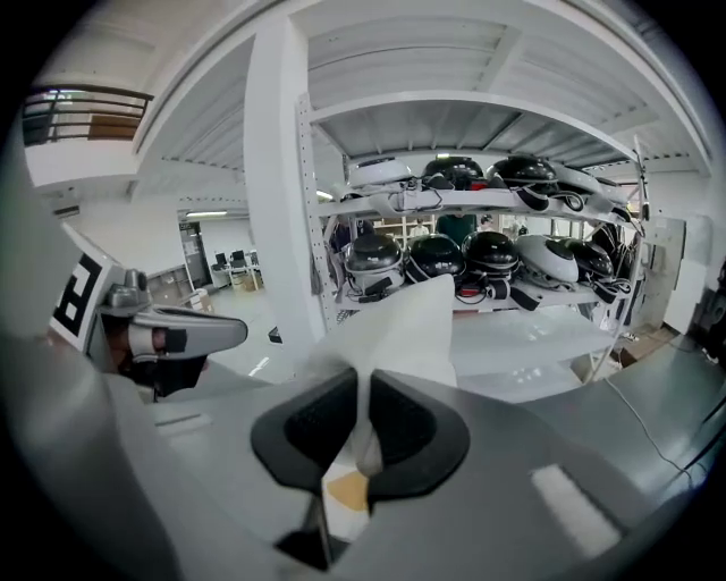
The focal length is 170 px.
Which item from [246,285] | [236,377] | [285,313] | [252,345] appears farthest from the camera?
[246,285]

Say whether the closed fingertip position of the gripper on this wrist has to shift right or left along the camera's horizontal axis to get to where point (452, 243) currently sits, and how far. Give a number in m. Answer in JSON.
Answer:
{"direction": "right", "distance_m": 0.433}

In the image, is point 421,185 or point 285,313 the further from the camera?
point 285,313

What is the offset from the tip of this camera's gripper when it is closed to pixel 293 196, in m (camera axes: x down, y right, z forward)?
(-0.416, -0.280, 0.493)

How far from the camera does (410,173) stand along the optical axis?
0.651m

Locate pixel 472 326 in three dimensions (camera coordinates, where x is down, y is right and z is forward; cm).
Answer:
(27.1, 76.5, 110.4)

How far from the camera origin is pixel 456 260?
2.410 ft

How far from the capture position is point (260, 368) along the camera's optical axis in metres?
1.744

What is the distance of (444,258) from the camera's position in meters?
0.731

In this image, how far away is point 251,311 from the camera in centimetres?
330.1

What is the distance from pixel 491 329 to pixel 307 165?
143.3 centimetres

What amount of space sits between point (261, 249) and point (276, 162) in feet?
1.169

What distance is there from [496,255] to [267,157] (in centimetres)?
107.7

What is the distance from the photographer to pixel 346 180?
1082 mm

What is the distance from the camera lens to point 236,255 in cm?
449.0

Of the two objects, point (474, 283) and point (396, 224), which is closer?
point (474, 283)

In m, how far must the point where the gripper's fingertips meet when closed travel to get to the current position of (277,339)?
1.355

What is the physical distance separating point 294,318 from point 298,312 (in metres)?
0.045

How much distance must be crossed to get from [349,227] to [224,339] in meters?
1.192

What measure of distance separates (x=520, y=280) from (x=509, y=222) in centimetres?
424.5

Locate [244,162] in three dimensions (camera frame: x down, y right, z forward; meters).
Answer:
(-0.538, -0.519, 0.542)

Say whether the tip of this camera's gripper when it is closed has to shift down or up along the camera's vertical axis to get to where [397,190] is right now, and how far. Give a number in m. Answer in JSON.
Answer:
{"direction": "up", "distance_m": 0.441}

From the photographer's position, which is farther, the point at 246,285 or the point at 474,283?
the point at 246,285

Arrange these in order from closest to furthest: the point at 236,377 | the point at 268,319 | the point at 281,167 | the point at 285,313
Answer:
the point at 281,167, the point at 285,313, the point at 236,377, the point at 268,319

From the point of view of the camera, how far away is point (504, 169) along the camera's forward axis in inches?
23.69

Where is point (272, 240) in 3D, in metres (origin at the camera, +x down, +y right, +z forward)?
(-0.199, -0.381, 0.636)

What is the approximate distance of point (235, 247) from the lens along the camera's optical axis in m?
5.004
